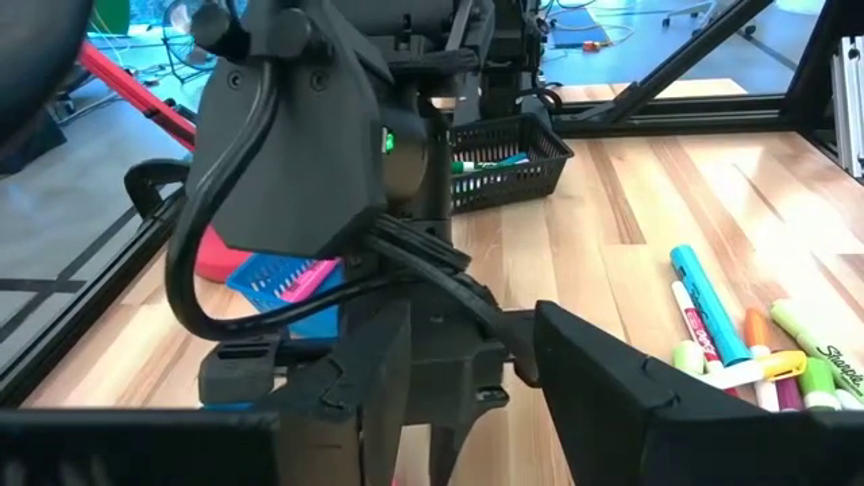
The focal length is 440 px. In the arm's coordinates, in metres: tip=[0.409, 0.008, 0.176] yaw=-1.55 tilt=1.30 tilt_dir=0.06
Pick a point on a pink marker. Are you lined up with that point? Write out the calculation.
Pink marker: pixel (699, 336)
Where the gripper would land if lowered vertically: below the image
Error right in the image ~ 0.153 m
Error up in the image ~ 0.133 m
Image right, in the arm's axes = (cos(yaw), sin(yaw)) = (cos(-1.55), sin(-1.55)) = (0.021, -1.000)
Image up, in the arm's axes = (-sin(yaw), cos(yaw)) = (1.000, 0.021)
Move = error right * image right + error up * image up = 0.153 * (0.021, -1.000) + 0.133 * (1.000, 0.021) = (0.136, -0.150) m
New position = tip + move = (0.409, 0.008) + (0.136, -0.150) = (0.545, -0.142) m
Length of the move = sqrt(0.136**2 + (-0.150)**2) = 0.202 m
Lined up (within 0.02 m)? 0.202 >= 0.02, so no
